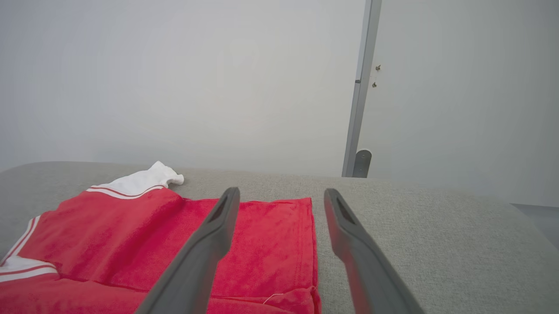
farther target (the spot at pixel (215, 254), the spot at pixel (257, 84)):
the spot at pixel (257, 84)
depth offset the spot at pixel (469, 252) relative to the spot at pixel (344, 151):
-32.7 cm
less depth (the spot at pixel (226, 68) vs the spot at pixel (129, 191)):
the spot at pixel (129, 191)
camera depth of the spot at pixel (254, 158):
65.3 cm
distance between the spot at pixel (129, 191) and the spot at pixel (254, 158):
34.3 cm
